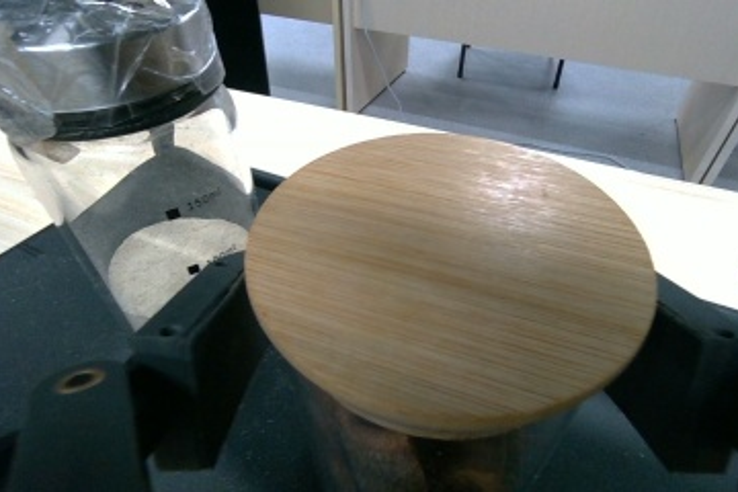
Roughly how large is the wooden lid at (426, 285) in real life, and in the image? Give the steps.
True span ≈ 5.3 cm
Edges: (249, 285), (654, 285)
Span in the image = 654 − 249 = 405 px
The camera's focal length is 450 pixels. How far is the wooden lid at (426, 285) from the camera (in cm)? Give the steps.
Depth = focal length × true span / span in the image = 450 × 5.3 / 405 = 5.9 cm
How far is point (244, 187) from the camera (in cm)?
14.0
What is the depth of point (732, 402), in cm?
6.4
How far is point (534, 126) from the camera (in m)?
1.682
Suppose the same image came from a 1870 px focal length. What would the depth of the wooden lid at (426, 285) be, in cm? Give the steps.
Depth = focal length × true span / span in the image = 1870 × 5.3 / 405 = 24.5 cm
